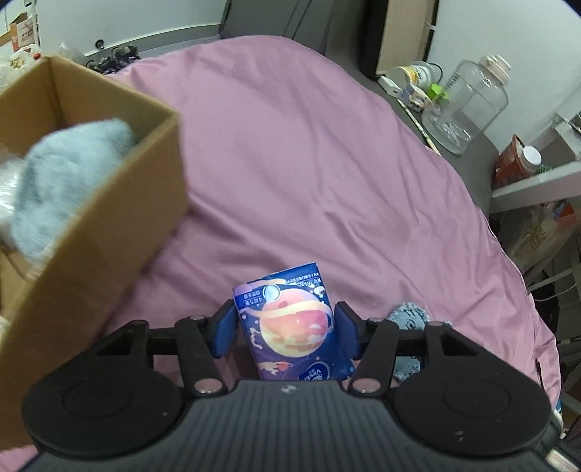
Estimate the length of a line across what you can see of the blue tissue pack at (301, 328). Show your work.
Physical span ≈ 4.4 cm
Edges: (250, 347), (333, 317)
Apparent span = √((333 - 250)² + (347 - 317)²) = 88 px
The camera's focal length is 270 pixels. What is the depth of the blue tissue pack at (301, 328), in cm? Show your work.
Depth = focal length × physical span / apparent span = 270 × 4.4 / 88 = 13.5 cm
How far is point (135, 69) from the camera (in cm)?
23.0
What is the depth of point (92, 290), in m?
0.104
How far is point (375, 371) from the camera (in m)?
0.066
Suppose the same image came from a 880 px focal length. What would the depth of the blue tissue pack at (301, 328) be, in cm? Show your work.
Depth = focal length × physical span / apparent span = 880 × 4.4 / 88 = 44.0 cm
